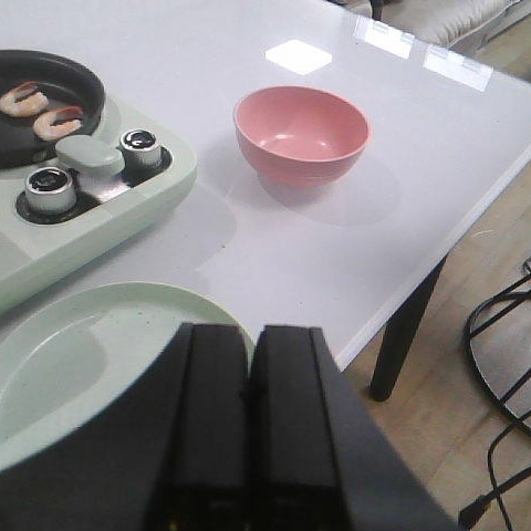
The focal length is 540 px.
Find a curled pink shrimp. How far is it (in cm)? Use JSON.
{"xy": [55, 124], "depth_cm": 47.6}
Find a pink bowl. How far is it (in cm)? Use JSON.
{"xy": [301, 135], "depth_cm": 57.9}
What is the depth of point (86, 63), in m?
0.680
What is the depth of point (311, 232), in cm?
50.6
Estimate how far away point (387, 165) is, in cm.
59.6
